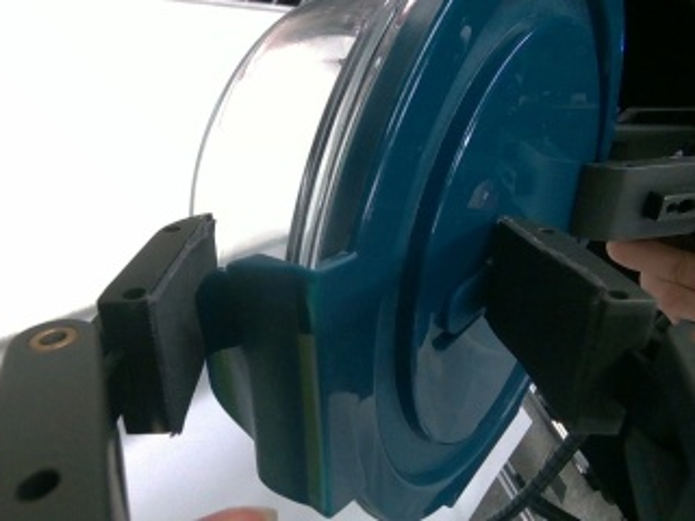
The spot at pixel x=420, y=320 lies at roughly 94 millimetres from the camera.
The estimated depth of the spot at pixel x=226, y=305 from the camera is 87 millimetres.
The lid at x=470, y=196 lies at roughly 96 millimetres from the camera.
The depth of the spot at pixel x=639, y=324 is 77 millimetres.
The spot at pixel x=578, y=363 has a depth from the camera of 81 millimetres.
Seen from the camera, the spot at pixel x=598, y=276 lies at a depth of 81 millimetres.
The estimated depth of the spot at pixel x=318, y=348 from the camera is 77 millimetres.
